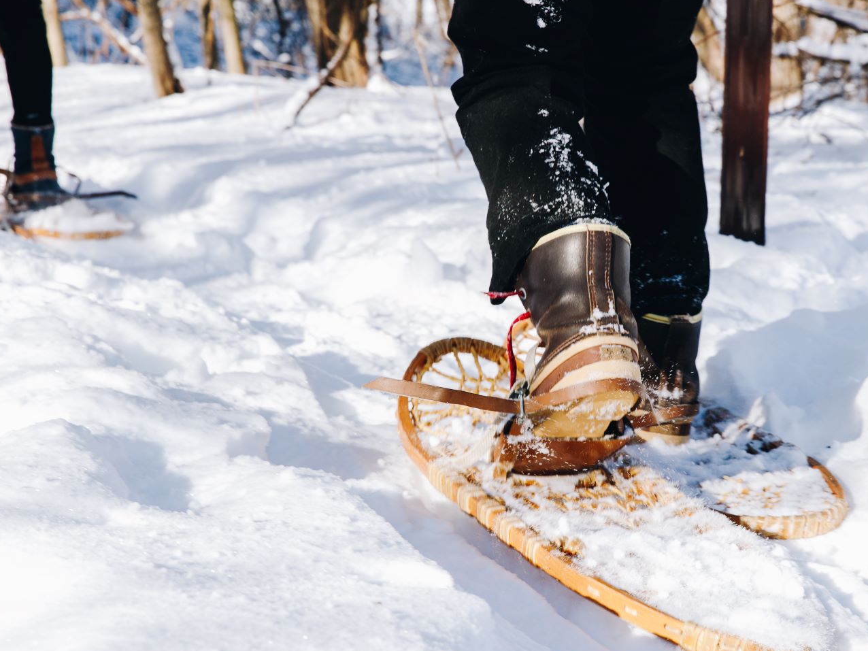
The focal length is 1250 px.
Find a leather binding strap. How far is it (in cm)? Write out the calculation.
Pixel: (501, 402)
Endpoints: (364, 387), (638, 390)
Size in the image = √((638 - 364)² + (390 - 387)²) = 274 px
Actual size ≈ 30.2 cm
Depth = focal length × actual size / size in the image = 1250 × 30.2 / 274 = 137.8 cm
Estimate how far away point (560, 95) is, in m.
1.325
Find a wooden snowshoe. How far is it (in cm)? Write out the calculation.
Pixel: (604, 522)
Endpoints: (376, 382), (809, 650)
Size in the image = √((809 - 376)² + (650 - 382)²) = 509 px
Actual size ≈ 55.8 cm
Depth = focal length × actual size / size in the image = 1250 × 55.8 / 509 = 137.0 cm
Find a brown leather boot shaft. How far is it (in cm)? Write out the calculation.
Pixel: (578, 290)
Endpoints: (537, 390), (601, 229)
Size in the image = √((601 - 537)² + (390 - 229)²) = 173 px
Actual size ≈ 17.7 cm
Depth = focal length × actual size / size in the image = 1250 × 17.7 / 173 = 127.9 cm
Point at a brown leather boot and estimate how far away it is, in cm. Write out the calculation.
Pixel: (583, 329)
Endpoints: (578, 224), (588, 437)
Size in the image = √((588 - 578)² + (437 - 224)²) = 213 px
Actual size ≈ 21.7 cm
Depth = focal length × actual size / size in the image = 1250 × 21.7 / 213 = 127.3 cm
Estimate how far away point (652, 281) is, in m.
1.623
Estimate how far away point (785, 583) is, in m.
1.284
